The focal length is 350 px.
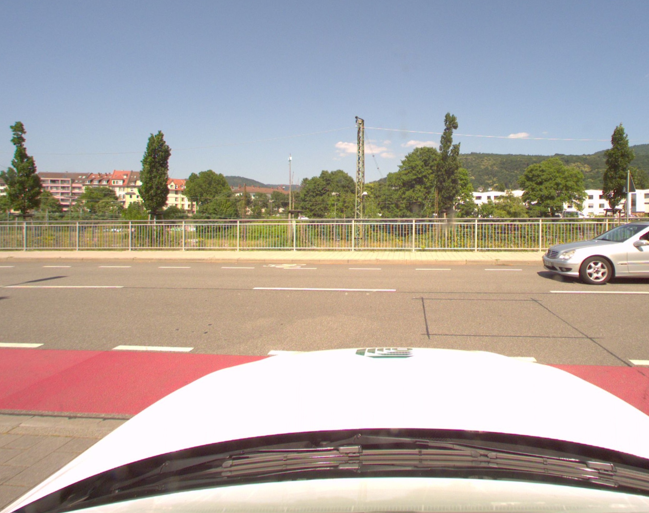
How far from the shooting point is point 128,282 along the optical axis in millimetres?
9504

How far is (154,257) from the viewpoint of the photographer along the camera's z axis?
14.2 m

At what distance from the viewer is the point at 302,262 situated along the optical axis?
1256cm

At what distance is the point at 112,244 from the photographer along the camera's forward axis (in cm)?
1719

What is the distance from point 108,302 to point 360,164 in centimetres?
2434

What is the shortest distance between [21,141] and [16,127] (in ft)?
2.28

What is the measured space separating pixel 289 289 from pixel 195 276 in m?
3.66

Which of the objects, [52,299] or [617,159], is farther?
[617,159]

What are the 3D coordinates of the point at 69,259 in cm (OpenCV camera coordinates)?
(-928, 0, 1488)

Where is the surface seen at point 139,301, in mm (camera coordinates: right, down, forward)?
(-3311, 763, 7263)

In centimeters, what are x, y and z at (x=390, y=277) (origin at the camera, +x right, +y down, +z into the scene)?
(171, 51, 869)

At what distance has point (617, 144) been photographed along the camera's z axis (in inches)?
497

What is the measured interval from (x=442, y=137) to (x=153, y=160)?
45.1ft

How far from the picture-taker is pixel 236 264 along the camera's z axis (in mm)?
12478

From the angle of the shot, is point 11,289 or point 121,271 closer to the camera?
point 11,289

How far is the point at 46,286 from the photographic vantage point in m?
9.14

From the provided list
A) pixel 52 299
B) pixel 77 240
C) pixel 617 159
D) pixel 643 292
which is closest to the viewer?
pixel 643 292

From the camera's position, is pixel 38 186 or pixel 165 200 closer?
pixel 165 200

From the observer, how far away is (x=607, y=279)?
682 cm

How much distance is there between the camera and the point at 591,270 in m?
6.96

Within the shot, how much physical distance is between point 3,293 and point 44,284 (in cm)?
118

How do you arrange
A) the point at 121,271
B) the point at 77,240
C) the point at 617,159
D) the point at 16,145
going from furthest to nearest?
the point at 16,145 → the point at 77,240 → the point at 617,159 → the point at 121,271

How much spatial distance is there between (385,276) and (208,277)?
177 inches
